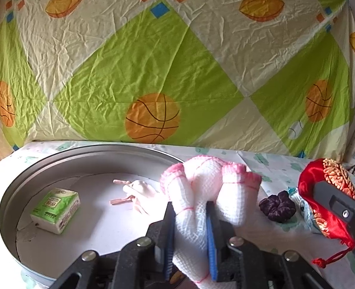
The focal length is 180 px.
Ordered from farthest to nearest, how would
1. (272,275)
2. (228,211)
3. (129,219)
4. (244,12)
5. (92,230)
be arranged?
(244,12)
(129,219)
(92,230)
(228,211)
(272,275)

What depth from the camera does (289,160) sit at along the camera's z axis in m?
0.50

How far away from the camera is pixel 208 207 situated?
4.01 inches

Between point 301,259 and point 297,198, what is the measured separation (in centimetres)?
26.9

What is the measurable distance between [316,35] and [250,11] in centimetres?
25.1

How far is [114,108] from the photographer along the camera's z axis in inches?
17.79

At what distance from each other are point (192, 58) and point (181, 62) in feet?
0.09

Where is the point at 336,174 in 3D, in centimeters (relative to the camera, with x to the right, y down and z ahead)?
(12.5, 2.0, 10.1)

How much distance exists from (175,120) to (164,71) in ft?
0.44

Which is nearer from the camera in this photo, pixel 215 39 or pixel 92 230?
pixel 92 230

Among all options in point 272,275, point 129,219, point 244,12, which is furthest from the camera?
point 244,12

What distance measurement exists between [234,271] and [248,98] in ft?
1.57

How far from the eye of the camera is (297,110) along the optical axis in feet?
1.60

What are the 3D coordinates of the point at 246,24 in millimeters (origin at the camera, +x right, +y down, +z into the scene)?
(175, -329, 382)

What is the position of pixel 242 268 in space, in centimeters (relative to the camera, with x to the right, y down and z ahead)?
(2.5, 4.8, 5.5)

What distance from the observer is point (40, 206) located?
0.18 m

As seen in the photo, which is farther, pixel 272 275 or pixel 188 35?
pixel 188 35

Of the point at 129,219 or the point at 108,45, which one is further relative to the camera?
the point at 108,45

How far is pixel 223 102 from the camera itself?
0.47 metres

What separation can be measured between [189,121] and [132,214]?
31.2cm

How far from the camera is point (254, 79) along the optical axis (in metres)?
0.44

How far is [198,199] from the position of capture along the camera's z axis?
107 mm

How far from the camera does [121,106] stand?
450 millimetres
